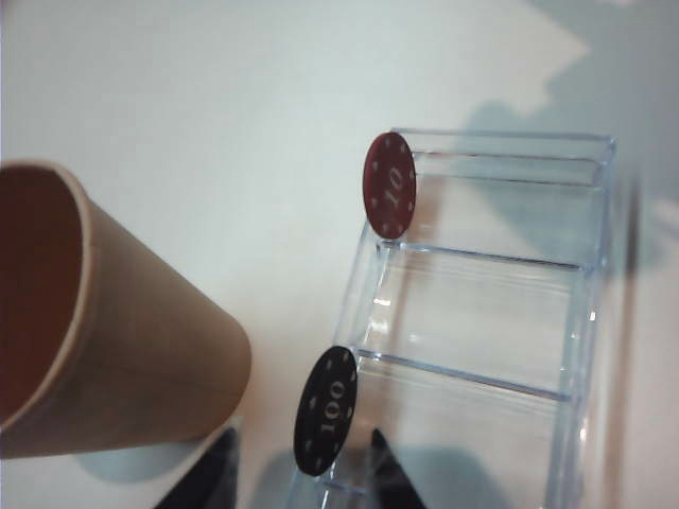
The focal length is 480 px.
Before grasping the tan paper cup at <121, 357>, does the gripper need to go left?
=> yes
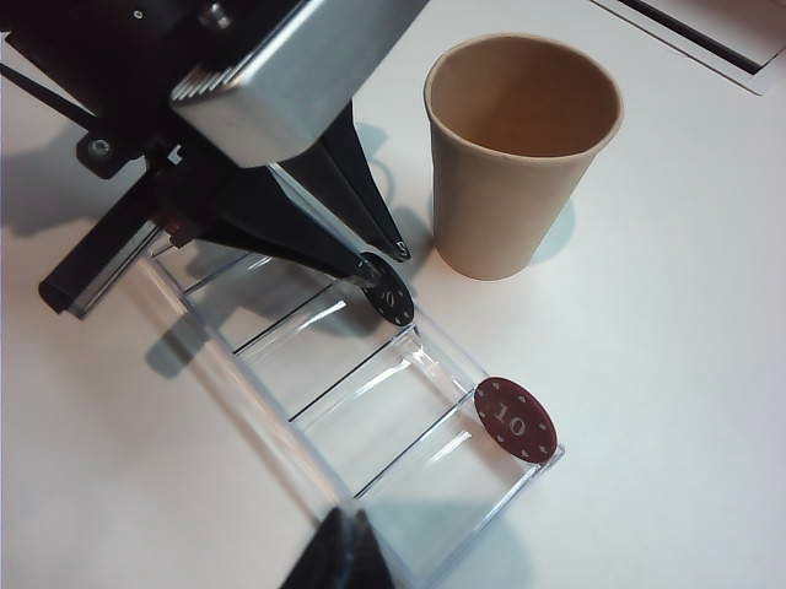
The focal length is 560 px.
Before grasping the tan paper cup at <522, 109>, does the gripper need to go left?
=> no
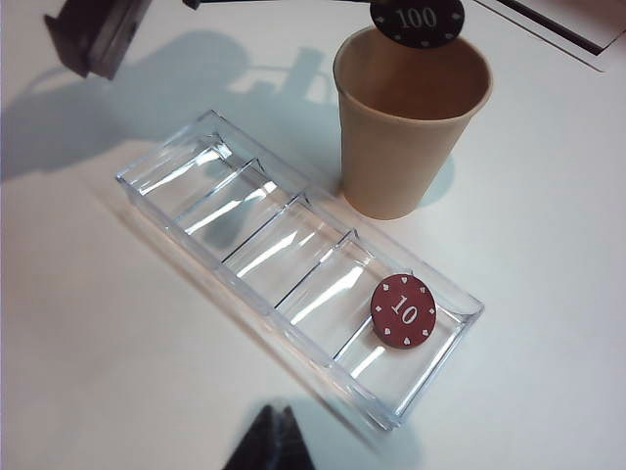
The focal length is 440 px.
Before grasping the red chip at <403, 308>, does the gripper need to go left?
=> no
